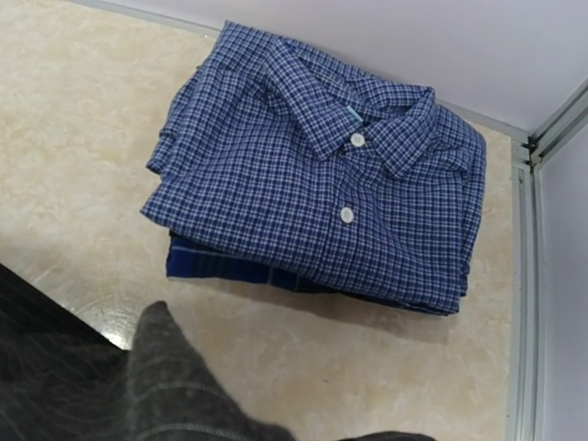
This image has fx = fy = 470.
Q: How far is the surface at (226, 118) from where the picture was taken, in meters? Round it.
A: 0.40 meters
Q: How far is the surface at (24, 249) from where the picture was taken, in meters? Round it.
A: 0.40 meters
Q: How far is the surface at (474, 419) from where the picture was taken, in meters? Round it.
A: 0.41 meters
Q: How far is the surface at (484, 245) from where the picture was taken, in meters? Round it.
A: 0.50 meters
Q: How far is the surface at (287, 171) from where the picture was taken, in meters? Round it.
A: 0.38 meters
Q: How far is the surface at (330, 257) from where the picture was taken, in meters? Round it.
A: 0.37 meters
